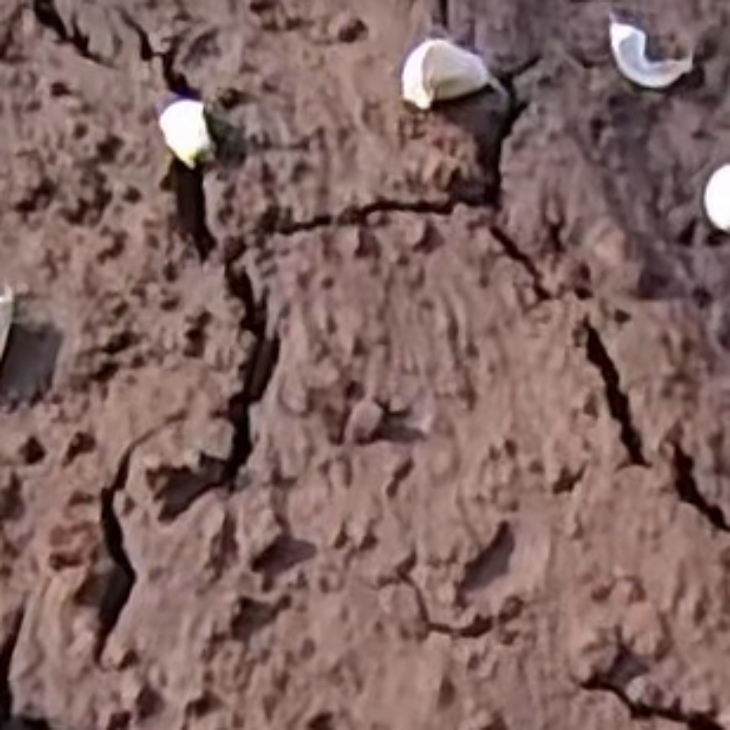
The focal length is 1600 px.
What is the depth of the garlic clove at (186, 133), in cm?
56.9
